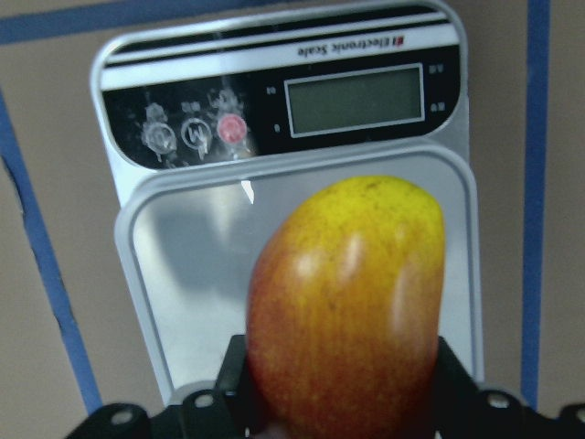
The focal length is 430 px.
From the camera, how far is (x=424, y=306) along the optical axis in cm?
12.0

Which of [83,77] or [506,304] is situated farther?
[506,304]

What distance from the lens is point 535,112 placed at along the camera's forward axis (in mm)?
202

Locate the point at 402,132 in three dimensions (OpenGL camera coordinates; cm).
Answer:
(4.5, 3.7, -18.6)

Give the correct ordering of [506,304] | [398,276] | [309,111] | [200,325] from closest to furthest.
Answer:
1. [398,276]
2. [309,111]
3. [200,325]
4. [506,304]

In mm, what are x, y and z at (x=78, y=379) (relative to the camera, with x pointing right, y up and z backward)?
(-122, -88, -234)

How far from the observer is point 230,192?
0.618ft

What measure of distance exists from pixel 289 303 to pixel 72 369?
177 millimetres

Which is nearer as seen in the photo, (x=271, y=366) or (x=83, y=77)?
(x=271, y=366)

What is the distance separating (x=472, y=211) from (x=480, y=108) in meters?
0.049

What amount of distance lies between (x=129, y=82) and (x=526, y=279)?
0.218m

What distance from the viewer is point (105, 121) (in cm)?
17.6

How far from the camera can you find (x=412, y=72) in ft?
0.590

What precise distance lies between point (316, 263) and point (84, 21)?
14.8 centimetres

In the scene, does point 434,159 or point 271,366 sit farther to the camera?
point 434,159

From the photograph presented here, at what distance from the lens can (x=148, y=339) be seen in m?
0.209

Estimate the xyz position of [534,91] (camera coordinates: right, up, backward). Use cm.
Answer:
(10.9, 5.9, -19.9)

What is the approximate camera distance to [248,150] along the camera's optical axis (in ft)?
0.602

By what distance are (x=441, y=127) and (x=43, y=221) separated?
190 mm

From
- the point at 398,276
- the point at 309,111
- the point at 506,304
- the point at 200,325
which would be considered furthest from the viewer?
the point at 506,304

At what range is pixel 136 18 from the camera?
17.9 cm

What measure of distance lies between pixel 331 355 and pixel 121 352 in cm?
16.1

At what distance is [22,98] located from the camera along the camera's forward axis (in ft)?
0.613
